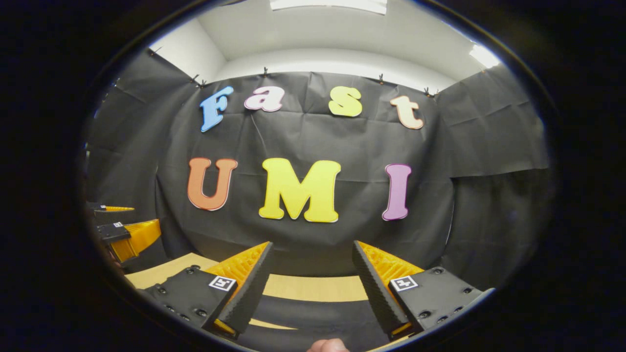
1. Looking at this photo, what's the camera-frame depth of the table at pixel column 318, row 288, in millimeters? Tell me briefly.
About 532 mm.
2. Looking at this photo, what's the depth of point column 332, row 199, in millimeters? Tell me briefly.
About 761 mm.
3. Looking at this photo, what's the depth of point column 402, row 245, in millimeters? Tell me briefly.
About 723 mm.
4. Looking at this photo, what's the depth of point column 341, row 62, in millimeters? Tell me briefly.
About 1157 mm.
